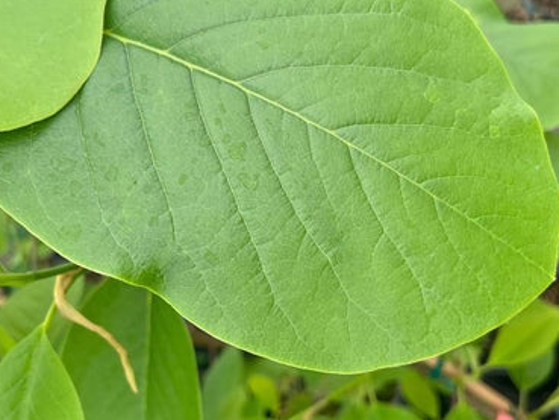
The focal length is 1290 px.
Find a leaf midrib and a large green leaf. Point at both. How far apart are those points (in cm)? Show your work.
Leaf midrib: at (329, 132), depth ~ 32.9 cm
Large green leaf: at (161, 399), depth ~ 42.8 cm
Gap in the image plane ~ 9.6 cm
Depth gap = 42.8 - 32.9 = 9.9 cm
Straight-line distance = sqrt(gap in the image plane**2 + depth gap**2) = sqrt(9.6**2 + 9.9**2) = 13.8 cm
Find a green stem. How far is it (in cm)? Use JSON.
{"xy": [8, 276], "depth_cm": 36.5}
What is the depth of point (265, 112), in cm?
33.2
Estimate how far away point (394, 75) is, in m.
0.33
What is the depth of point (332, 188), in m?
0.33
